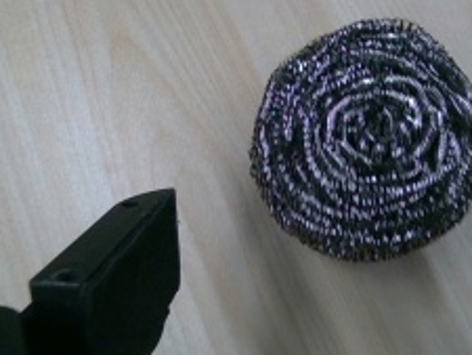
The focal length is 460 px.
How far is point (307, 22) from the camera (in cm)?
15.2
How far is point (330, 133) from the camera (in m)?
0.110
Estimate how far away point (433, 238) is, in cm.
10.9
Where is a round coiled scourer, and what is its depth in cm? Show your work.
Pixel: (372, 139)
Opposite edges: (265, 199), (471, 86)
Apparent span = √((471 - 265)² + (199 - 86)²) = 235 px
Real span ≈ 5.7 cm
Depth = focal length · real span / apparent span = 460 · 5.7 / 235 = 11.2 cm
